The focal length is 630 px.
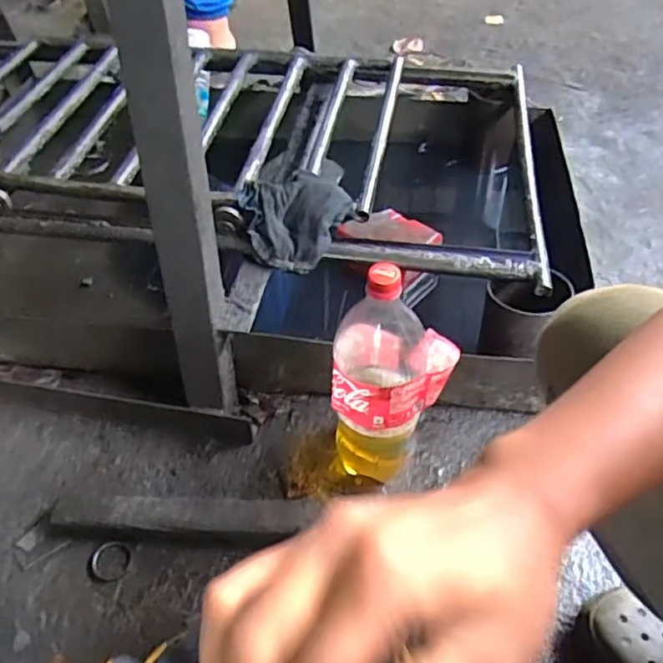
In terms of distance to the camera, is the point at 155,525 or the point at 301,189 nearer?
the point at 155,525

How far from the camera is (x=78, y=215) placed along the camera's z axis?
2.667 ft

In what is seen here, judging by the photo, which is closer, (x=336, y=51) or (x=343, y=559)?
(x=343, y=559)

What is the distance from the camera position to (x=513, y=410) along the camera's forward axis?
0.808 metres

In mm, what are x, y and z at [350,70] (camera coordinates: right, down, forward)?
(30, -416, 1006)

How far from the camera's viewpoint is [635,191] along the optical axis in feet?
3.771

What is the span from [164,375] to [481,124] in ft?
2.394

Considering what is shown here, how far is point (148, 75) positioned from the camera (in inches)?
21.67

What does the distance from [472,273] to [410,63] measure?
0.990m

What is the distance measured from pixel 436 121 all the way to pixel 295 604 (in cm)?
111.9

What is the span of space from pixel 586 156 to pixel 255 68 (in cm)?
64.9

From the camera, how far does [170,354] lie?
0.794 meters

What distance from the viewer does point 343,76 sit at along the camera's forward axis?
0.986m

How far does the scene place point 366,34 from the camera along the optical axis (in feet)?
5.023

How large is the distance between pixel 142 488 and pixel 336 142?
2.534 ft

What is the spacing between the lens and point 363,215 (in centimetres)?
77.0

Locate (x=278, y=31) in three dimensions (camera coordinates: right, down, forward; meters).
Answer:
(-0.122, -0.692, 1.454)

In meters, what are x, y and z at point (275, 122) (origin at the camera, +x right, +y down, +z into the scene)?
(-0.081, -0.302, 0.910)

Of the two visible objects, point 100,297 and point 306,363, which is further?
point 100,297

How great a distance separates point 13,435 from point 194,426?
0.235 meters

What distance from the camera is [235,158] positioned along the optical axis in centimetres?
131.1

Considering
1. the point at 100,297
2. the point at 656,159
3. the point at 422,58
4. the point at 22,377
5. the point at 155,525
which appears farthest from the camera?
the point at 422,58

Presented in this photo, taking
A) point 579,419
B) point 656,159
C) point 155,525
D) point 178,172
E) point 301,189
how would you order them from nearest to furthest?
point 579,419
point 178,172
point 155,525
point 301,189
point 656,159
